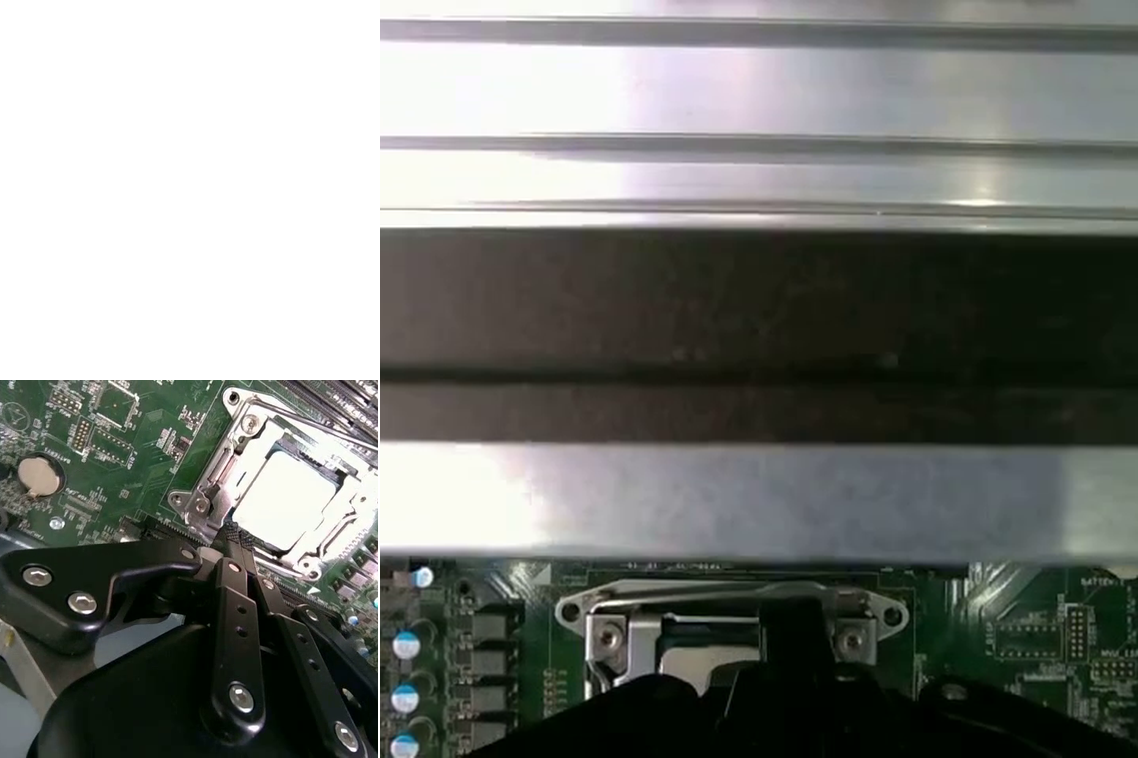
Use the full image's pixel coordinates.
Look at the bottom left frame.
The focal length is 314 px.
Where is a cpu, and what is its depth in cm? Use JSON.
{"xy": [291, 498], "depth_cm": 15.7}
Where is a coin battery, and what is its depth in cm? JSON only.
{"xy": [39, 474], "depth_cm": 15.5}
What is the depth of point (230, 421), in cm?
14.6
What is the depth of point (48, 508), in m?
0.171
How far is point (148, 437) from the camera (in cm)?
15.1
